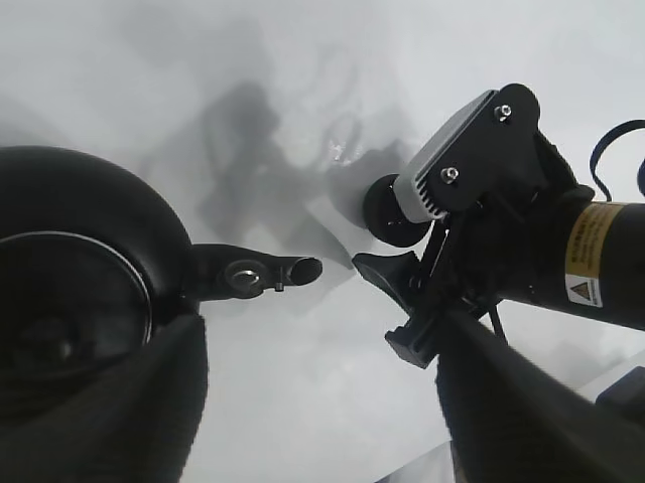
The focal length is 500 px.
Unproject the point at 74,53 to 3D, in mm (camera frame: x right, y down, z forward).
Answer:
(-128, -86, 260)

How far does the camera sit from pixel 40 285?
0.173m

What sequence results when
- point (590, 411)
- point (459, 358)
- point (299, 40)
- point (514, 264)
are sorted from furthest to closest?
1. point (299, 40)
2. point (514, 264)
3. point (459, 358)
4. point (590, 411)

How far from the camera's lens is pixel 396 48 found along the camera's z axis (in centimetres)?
36.8

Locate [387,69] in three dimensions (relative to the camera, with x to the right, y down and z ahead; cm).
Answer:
(4.8, -10.9, 36.2)

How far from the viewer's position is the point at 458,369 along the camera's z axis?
0.351 feet

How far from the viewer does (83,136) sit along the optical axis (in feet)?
0.873

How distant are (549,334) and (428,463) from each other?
0.178m

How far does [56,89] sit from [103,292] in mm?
132

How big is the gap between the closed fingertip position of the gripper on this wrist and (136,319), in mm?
99

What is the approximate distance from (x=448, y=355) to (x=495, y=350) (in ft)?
0.056

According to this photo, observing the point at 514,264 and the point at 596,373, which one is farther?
the point at 596,373

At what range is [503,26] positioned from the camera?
1.340ft

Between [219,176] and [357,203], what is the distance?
4.26 inches

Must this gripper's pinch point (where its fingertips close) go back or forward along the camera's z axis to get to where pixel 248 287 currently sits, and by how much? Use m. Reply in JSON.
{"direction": "forward", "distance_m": 0.067}

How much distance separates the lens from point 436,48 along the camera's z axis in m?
0.379

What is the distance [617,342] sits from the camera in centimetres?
55.6

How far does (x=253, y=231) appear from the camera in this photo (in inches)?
12.56

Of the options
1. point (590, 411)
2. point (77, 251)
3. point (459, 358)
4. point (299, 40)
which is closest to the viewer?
point (590, 411)

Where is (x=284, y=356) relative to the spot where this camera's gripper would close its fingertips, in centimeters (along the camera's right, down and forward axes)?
(-2.5, 6.3, 22.4)

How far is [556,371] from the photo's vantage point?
50.8cm

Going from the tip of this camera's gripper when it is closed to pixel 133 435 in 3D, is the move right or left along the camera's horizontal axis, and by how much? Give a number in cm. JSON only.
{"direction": "left", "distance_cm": 2.9}

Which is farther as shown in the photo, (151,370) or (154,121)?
(154,121)

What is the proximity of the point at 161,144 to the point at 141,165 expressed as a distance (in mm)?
16

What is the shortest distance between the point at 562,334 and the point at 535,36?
289 mm

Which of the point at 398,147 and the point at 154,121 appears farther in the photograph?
the point at 398,147

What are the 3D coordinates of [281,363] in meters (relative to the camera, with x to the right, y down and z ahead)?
(-0.027, 0.100, 0.344)
